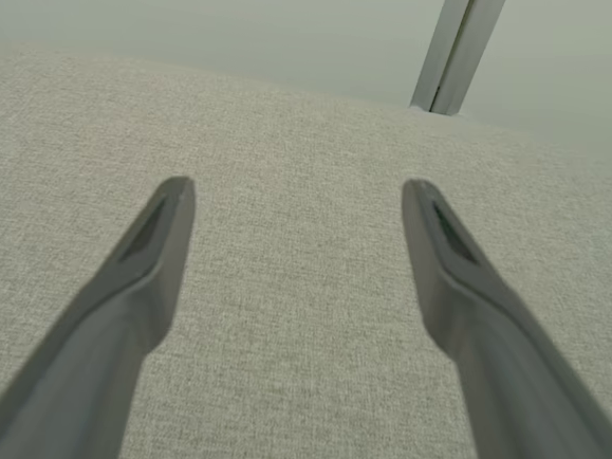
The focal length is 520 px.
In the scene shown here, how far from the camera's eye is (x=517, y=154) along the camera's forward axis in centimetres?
40.5

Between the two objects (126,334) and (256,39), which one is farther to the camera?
(256,39)

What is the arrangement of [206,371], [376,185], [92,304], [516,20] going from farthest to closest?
[516,20]
[376,185]
[206,371]
[92,304]

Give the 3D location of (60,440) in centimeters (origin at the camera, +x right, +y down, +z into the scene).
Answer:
(-2.8, 2.4, 6.0)

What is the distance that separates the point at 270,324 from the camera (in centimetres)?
23.2

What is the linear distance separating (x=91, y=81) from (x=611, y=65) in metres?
0.686

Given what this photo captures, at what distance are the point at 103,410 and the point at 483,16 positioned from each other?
0.731 m

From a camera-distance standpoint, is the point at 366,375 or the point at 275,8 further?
the point at 275,8

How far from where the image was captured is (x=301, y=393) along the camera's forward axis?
211mm

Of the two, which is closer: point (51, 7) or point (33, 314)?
point (33, 314)

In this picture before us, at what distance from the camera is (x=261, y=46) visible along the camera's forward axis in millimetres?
707

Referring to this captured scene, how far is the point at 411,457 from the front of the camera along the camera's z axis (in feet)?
0.661

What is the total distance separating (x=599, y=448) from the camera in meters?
0.061

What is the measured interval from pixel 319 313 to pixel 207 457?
0.079m

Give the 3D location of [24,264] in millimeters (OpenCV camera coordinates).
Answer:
(-128, 16, 231)

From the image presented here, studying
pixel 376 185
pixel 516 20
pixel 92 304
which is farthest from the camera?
pixel 516 20

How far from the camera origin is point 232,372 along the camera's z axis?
211mm

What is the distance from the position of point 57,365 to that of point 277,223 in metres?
0.217

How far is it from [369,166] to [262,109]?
9.9 cm

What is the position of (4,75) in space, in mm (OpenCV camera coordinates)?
(-225, -115, 361)

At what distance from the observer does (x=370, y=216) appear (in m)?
0.299

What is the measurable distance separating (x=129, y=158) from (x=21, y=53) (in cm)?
19.5

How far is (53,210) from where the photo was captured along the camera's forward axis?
0.847ft
